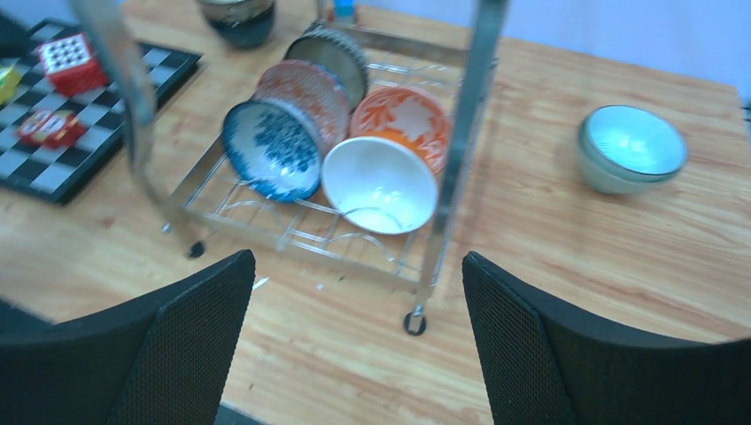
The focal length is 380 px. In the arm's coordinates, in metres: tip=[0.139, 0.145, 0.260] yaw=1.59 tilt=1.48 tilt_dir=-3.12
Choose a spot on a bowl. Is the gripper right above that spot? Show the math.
Bowl: at (379, 185)
Spot straight below the gripper: (369, 386)
Offset right in the image ≈ 0.009 m
Offset up in the image ≈ 0.178 m
Image right, in the arm's axes = (cos(yaw), sin(yaw)) = (cos(1.59), sin(1.59)) = (-0.019, 1.000)
Image up, in the arm's axes = (-sin(yaw), cos(yaw)) = (-1.000, -0.019)
Move = offset right × image right + offset up × image up = 0.009 × (-0.019, 1.000) + 0.178 × (-1.000, -0.019) = (-0.178, 0.006) m
Goal = tip + move = (0.139, 0.145) + (-0.178, 0.006) = (-0.039, 0.151) m
Distance to move = √((-0.178)² + 0.006²) = 0.178 m
Lined up (within 0.02 m)? 0.178 ≥ 0.02, so no
